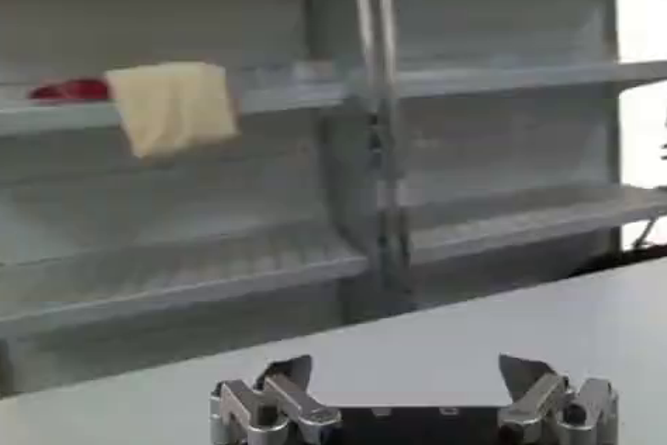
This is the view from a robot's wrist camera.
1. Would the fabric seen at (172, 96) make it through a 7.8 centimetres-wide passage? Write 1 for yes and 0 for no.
0
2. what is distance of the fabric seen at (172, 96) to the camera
Estimated at 84.8 centimetres.
